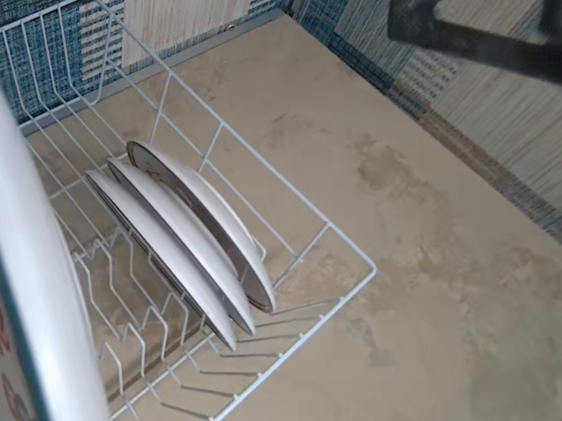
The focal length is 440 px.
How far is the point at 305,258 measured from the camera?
567mm

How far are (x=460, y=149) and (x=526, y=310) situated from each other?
0.800ft

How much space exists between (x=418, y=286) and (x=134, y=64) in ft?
1.56

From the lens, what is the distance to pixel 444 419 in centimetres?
51.9

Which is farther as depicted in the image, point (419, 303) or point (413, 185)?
point (413, 185)

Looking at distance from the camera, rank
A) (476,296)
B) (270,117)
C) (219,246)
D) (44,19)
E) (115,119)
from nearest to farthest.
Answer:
(219,246) < (44,19) < (115,119) < (476,296) < (270,117)

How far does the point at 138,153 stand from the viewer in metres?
0.36

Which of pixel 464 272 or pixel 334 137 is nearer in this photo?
pixel 464 272

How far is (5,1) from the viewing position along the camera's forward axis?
0.43 meters

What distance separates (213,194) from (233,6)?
1.679 ft

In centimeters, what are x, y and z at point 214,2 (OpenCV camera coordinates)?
(-10.7, -29.9, 71.3)

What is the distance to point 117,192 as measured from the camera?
30.7cm

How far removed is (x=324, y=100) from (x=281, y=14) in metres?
0.19

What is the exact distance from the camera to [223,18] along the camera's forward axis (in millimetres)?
754

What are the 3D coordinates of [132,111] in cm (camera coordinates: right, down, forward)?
(-20.5, -13.2, 59.8)

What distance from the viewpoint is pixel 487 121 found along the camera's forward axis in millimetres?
765

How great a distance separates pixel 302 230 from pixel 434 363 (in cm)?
19.4

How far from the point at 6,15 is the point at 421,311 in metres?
0.57

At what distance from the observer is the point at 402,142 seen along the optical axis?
0.74 meters

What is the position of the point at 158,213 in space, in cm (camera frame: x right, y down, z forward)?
(-8.6, 0.1, 30.6)

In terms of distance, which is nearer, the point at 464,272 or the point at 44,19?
the point at 44,19

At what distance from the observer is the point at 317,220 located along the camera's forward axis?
23.87 inches

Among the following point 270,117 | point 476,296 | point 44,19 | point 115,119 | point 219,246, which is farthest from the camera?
point 270,117
